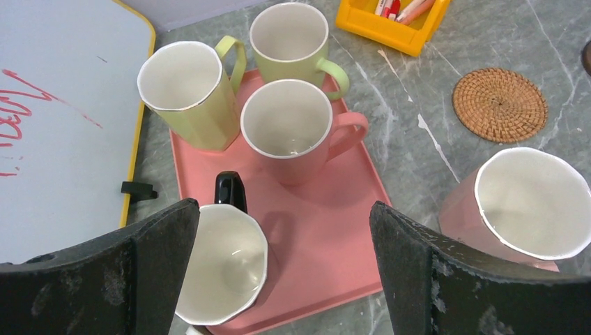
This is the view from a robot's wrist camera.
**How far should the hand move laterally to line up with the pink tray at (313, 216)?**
2.6 cm to the right

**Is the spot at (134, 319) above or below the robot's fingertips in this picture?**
below

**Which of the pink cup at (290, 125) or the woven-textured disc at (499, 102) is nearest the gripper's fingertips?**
the pink cup

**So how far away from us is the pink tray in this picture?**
33.4 cm

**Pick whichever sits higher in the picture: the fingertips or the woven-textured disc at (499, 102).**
the woven-textured disc at (499, 102)

